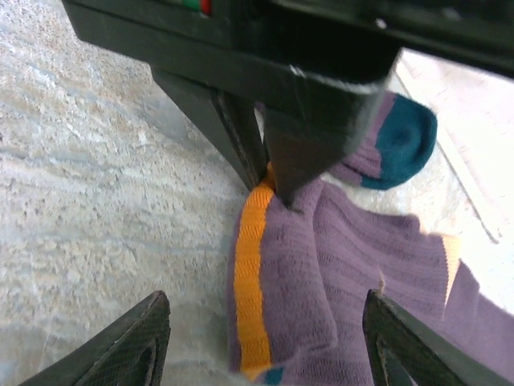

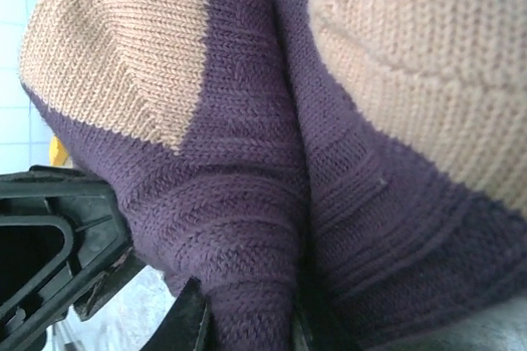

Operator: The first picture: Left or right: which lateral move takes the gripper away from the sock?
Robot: left
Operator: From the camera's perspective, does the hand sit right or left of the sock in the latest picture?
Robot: right
